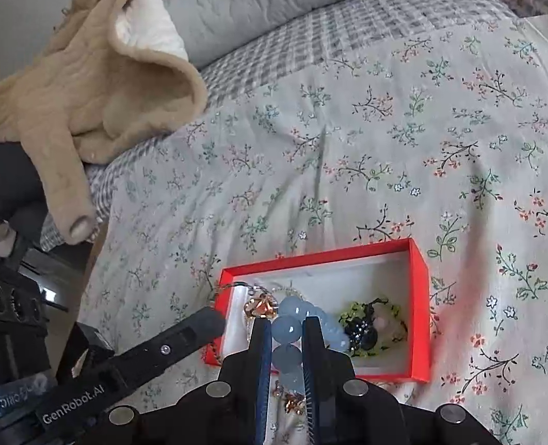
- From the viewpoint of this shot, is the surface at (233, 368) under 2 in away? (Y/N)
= N
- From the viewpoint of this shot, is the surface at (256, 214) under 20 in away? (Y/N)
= Y
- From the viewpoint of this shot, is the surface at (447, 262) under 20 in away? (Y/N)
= Y
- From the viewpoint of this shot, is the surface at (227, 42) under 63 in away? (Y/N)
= Y
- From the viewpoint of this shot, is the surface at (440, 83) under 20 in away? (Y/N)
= Y
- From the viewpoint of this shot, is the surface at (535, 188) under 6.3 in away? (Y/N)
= N
